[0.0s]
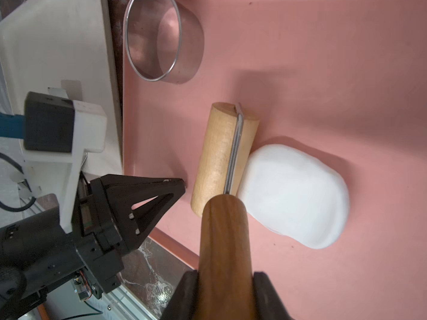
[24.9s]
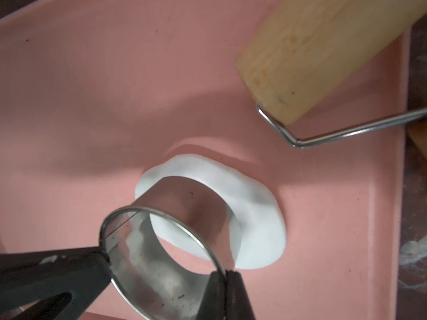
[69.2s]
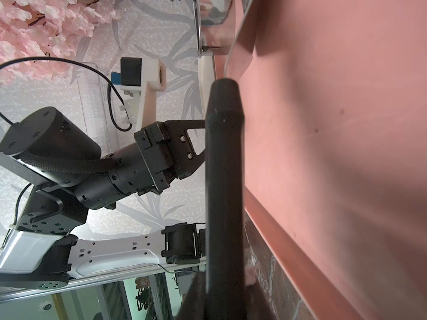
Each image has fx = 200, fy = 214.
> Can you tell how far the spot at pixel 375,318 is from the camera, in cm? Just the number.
6.7
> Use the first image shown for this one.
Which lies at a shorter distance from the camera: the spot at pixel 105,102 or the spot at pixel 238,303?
spot at pixel 238,303
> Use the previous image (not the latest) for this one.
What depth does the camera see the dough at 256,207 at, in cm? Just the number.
12.7
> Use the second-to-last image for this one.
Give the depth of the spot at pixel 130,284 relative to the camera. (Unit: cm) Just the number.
11.6
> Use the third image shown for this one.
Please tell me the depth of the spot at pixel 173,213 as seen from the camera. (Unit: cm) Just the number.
83.3
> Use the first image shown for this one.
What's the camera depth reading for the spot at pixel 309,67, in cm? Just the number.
15.0
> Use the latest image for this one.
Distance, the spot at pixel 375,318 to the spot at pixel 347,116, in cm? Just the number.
6.6
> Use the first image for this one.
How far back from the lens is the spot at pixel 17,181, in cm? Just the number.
60.0
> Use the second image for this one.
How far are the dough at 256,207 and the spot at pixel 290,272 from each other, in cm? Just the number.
5.5
